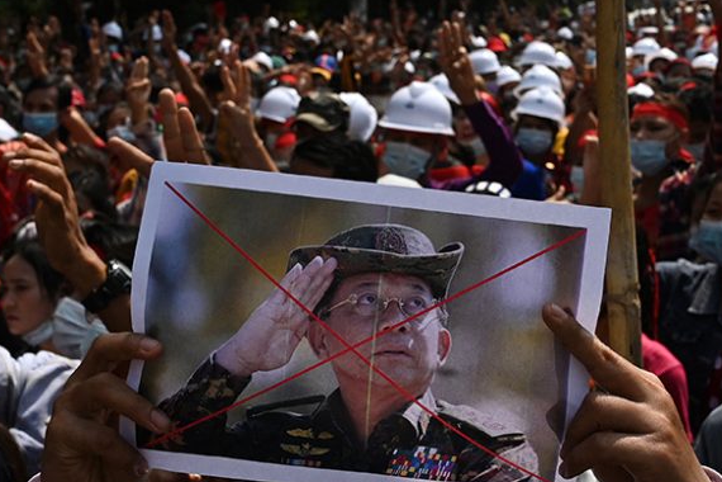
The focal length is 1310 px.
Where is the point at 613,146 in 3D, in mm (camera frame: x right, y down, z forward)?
(382, -143, 1970)

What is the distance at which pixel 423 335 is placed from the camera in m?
1.60

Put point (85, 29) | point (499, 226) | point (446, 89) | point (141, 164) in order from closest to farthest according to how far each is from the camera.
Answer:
point (499, 226) → point (141, 164) → point (446, 89) → point (85, 29)

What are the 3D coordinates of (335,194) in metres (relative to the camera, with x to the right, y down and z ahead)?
(-0.03, -0.06, 1.59)

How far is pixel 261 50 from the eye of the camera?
19165 mm

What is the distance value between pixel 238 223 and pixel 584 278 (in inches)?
17.1

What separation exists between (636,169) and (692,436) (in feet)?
7.54

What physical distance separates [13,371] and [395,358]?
7.15 feet

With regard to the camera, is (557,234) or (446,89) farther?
(446,89)

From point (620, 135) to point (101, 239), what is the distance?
293 centimetres

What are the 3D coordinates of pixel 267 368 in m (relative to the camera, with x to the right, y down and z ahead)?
(-0.12, 0.16, 1.64)

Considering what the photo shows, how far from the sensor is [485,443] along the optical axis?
162 centimetres

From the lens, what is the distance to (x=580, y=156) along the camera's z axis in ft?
22.7

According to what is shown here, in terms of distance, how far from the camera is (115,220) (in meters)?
6.02

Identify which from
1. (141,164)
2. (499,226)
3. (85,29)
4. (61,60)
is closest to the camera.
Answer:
(499,226)

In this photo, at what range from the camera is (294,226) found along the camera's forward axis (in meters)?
1.61

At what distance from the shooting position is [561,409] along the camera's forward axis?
5.33ft

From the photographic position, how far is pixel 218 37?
1634cm

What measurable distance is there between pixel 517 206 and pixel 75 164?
19.1 ft

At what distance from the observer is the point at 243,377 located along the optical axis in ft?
5.39

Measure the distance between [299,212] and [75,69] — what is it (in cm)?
1784

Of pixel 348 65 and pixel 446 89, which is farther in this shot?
pixel 348 65
